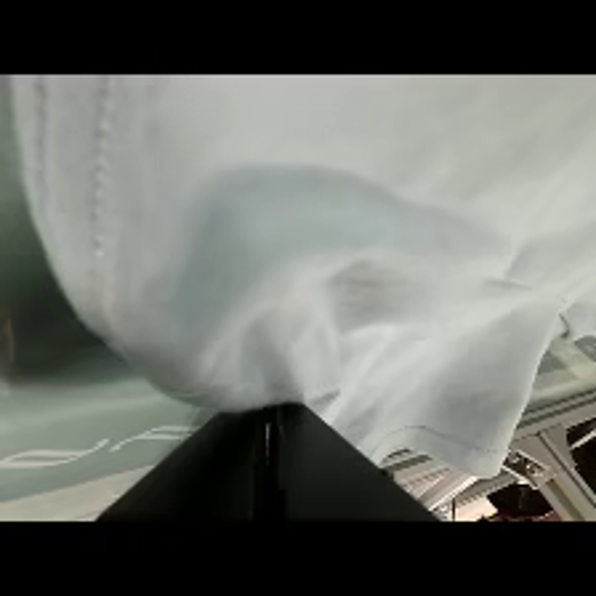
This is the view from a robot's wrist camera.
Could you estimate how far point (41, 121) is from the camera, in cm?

7.9 cm

